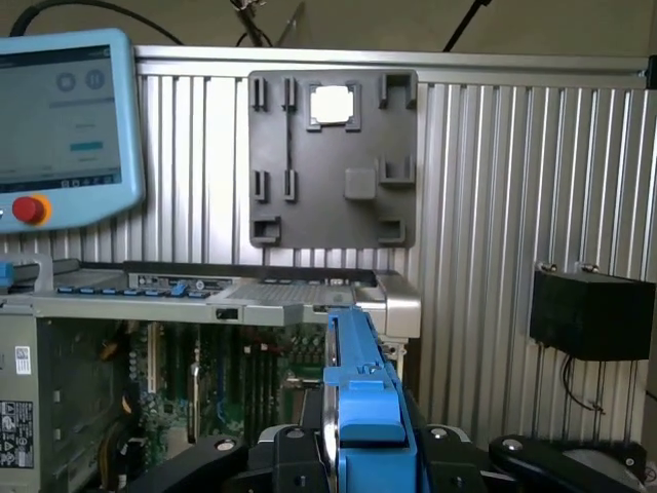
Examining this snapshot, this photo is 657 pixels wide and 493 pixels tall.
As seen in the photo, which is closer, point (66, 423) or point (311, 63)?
point (66, 423)

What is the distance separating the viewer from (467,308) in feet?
1.698

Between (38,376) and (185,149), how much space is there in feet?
0.965

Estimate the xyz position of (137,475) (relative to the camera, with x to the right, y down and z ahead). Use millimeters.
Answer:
(-245, 288, 514)

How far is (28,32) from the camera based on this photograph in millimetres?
1322

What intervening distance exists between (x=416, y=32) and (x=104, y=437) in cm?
135.9

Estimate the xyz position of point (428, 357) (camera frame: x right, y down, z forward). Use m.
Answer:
(0.131, 0.138, 0.523)

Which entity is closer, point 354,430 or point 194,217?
point 354,430

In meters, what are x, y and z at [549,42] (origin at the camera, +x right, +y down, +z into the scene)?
(0.718, -0.675, 1.292)

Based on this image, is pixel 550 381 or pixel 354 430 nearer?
pixel 354 430

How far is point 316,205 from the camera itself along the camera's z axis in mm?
504

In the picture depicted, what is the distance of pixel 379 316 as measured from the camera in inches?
13.67

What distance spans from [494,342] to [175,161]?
0.469m

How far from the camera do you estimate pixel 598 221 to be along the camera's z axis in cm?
50.4

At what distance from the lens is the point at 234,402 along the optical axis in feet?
1.684

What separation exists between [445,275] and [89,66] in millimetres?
497

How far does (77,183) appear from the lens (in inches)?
18.74

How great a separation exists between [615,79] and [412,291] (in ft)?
1.284

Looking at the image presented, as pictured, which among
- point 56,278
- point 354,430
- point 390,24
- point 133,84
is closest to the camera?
point 354,430

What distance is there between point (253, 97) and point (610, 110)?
0.439 metres

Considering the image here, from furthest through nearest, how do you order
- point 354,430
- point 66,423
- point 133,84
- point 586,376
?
point 586,376
point 133,84
point 66,423
point 354,430

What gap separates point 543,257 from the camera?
1.662 ft

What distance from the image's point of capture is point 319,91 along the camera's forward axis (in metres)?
0.479
